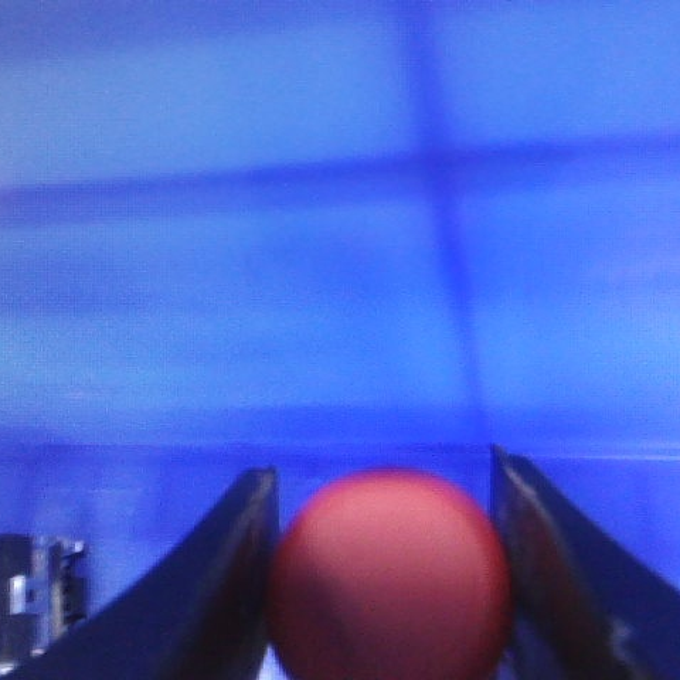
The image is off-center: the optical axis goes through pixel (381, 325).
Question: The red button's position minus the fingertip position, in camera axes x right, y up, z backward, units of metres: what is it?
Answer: (0.001, -0.002, 0.022)

